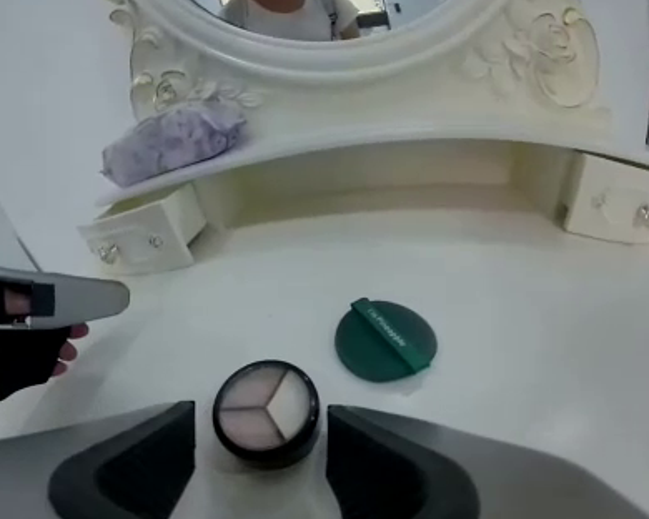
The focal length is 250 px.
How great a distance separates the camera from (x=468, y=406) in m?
0.11

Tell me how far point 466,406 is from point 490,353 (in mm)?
36

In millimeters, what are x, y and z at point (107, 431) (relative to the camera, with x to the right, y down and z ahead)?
(-61, 51, 46)

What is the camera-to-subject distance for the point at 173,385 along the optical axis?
0.12 meters

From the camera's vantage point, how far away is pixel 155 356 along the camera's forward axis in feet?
0.47

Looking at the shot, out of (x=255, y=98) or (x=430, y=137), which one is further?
(x=255, y=98)

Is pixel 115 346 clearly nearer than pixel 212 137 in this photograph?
Yes

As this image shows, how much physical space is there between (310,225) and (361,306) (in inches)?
5.91

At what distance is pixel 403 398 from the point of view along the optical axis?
113 mm

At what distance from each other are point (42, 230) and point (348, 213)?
0.91 m

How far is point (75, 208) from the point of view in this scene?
0.44m

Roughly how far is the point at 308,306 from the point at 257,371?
7.8 centimetres

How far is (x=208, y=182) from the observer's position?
27.2 cm

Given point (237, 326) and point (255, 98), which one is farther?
point (255, 98)

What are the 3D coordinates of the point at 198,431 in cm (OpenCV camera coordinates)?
(-6.0, 8.8, 10.0)

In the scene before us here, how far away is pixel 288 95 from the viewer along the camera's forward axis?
0.960 ft

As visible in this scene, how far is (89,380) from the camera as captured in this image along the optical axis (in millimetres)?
123
